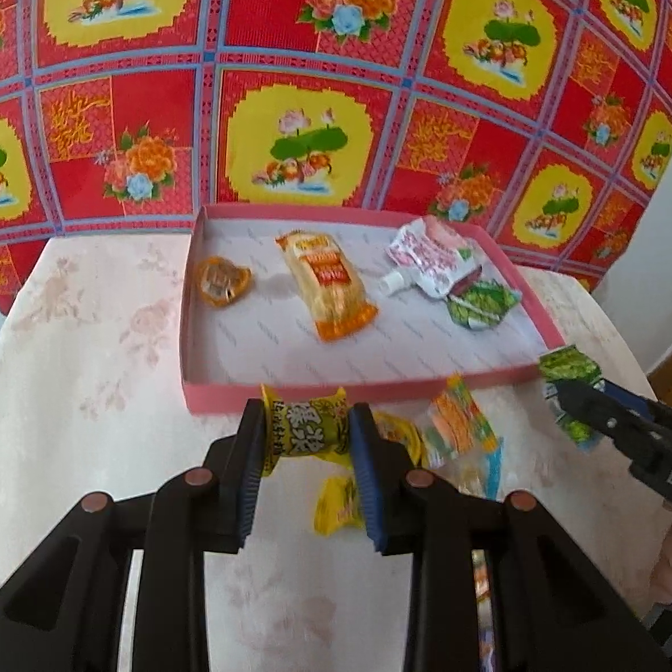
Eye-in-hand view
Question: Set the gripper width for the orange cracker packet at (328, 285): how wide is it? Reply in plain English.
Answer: Probably around 0.042m.

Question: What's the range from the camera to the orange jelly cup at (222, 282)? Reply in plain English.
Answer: It's 0.225m away.

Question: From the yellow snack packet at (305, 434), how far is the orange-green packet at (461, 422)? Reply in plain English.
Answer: I'd say 0.098m.

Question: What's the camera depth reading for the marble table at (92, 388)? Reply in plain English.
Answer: It's roughly 0.175m from the lens.

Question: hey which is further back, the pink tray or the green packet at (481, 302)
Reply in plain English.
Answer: Farther: the green packet

